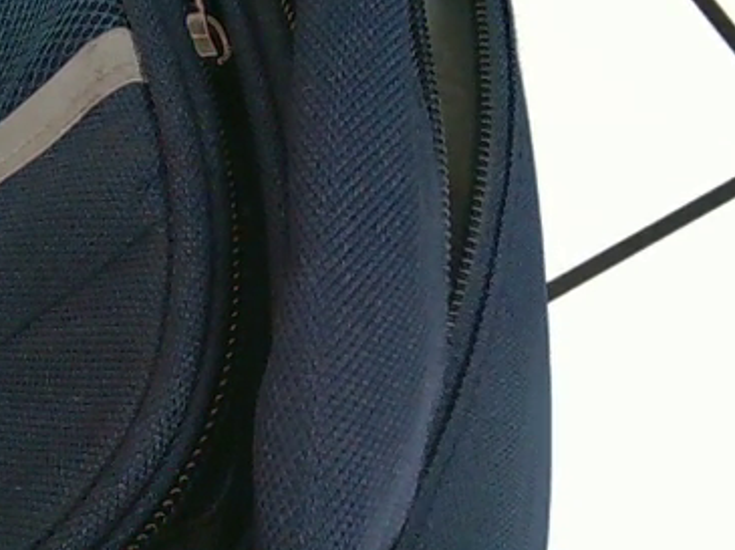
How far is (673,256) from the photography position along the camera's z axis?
6.86 inches

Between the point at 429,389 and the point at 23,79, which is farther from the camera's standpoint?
the point at 23,79

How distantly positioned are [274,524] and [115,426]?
55mm

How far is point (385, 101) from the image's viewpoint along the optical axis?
0.087 m

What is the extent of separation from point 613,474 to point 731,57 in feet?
0.307

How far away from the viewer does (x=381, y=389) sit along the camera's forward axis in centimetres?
7.9

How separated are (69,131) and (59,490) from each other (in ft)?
0.215

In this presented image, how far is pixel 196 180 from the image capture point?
0.127m

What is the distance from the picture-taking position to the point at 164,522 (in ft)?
0.384

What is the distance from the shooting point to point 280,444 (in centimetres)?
7.9

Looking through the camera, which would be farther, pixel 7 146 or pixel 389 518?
pixel 7 146

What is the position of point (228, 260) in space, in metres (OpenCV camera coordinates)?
(-0.022, -0.002, 0.123)

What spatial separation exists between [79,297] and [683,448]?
121 millimetres

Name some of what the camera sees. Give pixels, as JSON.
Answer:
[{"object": "zipper", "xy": [206, 27]}]

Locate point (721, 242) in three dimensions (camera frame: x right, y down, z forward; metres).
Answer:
(0.073, -0.006, 0.174)

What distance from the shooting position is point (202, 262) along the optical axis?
4.83 inches

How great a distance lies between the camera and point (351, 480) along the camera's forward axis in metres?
0.077

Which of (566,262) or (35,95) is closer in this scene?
(35,95)
